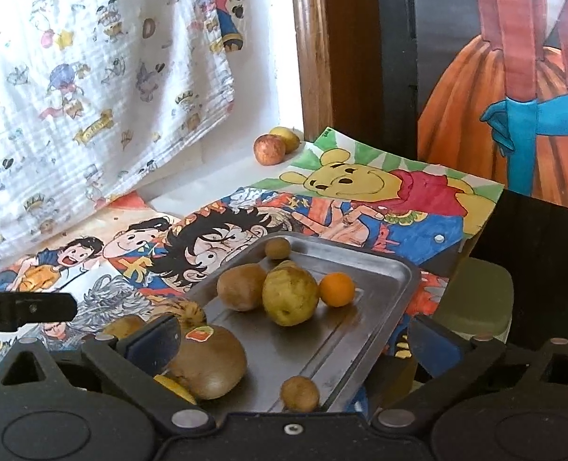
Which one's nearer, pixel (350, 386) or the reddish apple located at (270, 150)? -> Looks like pixel (350, 386).
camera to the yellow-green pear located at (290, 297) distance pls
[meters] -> Somewhere near 0.289 m.
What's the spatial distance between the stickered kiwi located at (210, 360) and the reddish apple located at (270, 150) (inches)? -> 19.6 in
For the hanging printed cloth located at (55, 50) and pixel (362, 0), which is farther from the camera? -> That would be pixel (362, 0).
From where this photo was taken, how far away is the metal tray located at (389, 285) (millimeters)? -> I'd estimate 338 mm.
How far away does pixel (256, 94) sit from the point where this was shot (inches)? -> 27.8 in, roughly.
